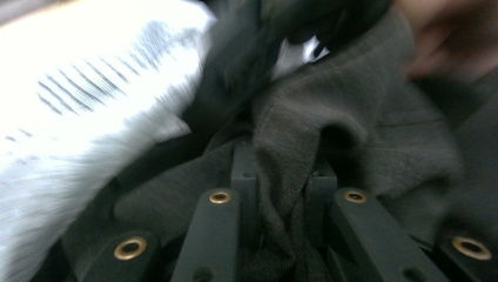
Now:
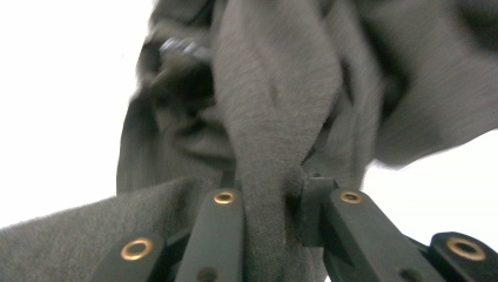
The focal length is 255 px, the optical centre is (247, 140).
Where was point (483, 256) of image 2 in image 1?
on the gripper
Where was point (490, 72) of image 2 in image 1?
out of view
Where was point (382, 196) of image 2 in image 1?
out of view
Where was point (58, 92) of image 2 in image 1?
out of view
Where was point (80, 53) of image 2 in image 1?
out of view
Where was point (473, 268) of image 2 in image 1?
on the gripper
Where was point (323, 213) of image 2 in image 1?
on the gripper
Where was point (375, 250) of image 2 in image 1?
on the gripper
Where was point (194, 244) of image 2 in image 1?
on the gripper
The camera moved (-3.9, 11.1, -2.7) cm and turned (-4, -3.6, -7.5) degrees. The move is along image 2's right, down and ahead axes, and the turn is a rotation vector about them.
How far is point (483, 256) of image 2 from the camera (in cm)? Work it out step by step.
In image 1: it moves with the camera, so can't triangulate
Depth by eye ≈ 5.3 cm
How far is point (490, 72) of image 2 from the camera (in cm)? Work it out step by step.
In image 1: out of view, so can't triangulate
Depth by eye ≈ 10.6 cm
